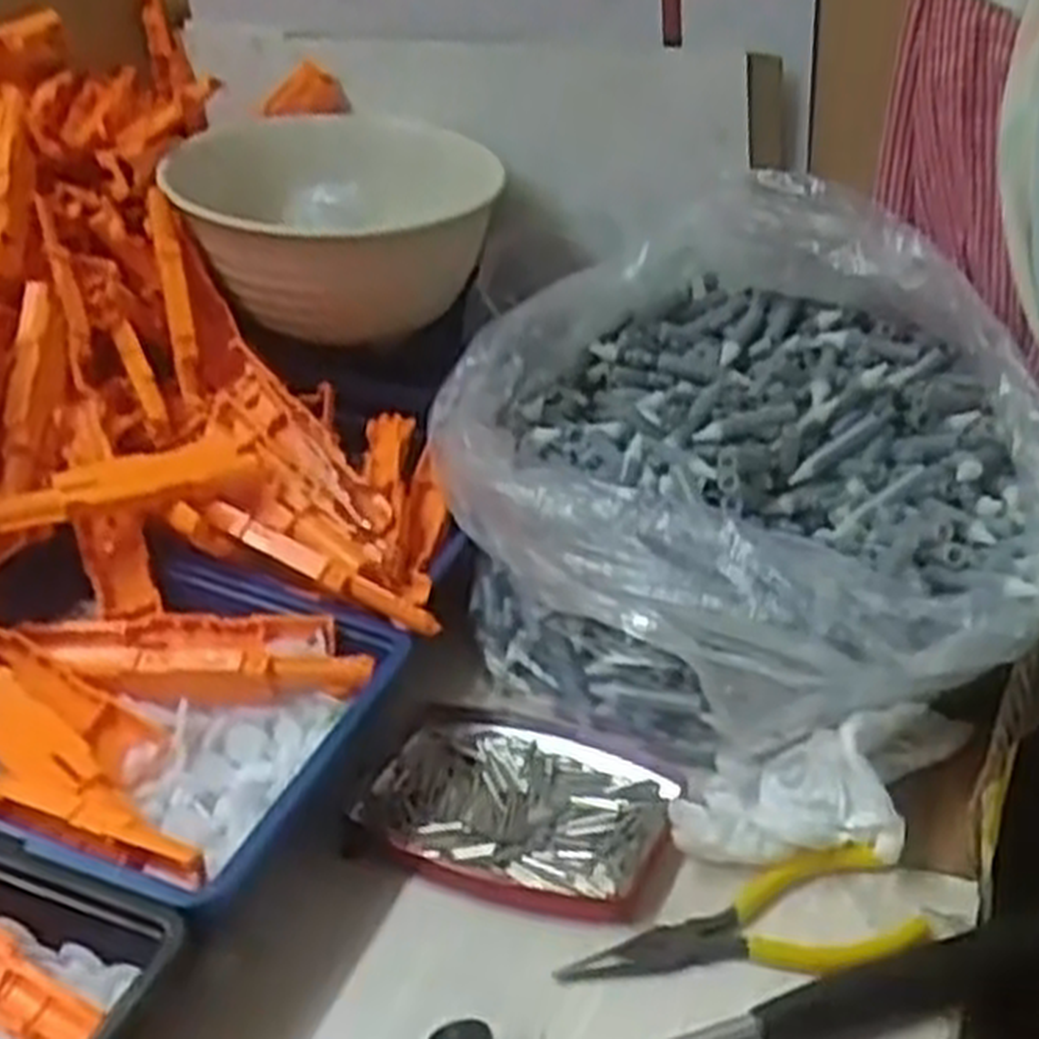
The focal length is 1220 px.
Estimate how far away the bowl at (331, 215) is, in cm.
66.3
